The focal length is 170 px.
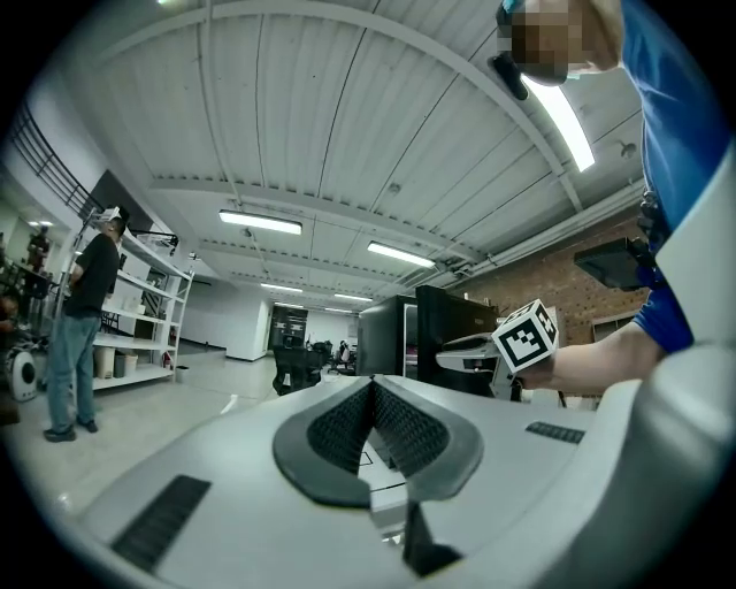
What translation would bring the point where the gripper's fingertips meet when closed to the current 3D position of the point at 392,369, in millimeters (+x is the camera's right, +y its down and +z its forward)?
(50, 143, 300)

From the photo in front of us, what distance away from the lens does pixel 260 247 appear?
11.129ft

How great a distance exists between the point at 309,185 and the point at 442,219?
1.908m

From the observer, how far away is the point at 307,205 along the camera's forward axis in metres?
2.054

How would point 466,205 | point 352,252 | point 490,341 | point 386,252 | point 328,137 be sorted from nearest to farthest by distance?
point 490,341 → point 328,137 → point 466,205 → point 386,252 → point 352,252

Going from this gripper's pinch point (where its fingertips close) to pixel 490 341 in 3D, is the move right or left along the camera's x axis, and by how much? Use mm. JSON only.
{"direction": "right", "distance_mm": 213}

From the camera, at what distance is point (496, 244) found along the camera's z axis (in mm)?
2769

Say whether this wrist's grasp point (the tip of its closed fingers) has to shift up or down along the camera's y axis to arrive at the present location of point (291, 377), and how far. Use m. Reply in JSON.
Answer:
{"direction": "down", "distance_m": 1.111}

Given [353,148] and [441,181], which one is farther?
[441,181]

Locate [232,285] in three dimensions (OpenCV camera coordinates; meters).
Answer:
(-4.031, -0.164, 4.363)

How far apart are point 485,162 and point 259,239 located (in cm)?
387.1

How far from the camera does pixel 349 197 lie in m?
2.123

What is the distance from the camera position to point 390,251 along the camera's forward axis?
2.627 meters

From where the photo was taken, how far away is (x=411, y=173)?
1702 millimetres

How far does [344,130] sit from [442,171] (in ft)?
3.658

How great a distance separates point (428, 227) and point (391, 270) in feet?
5.871

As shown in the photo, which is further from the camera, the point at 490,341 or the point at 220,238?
the point at 220,238

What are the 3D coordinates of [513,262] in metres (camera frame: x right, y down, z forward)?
(2.592, -0.515, 2.585)

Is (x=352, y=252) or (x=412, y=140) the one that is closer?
(x=412, y=140)

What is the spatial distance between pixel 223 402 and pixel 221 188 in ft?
10.514

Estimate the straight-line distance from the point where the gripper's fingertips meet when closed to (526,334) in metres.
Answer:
0.208

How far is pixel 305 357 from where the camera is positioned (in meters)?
2.188

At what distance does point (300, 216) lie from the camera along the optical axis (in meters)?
2.475

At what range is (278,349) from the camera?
2.101 meters

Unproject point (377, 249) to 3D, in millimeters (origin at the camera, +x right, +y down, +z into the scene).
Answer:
(127, -647, 2597)

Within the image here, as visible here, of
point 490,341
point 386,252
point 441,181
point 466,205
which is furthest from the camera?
point 386,252

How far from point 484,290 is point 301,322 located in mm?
4690
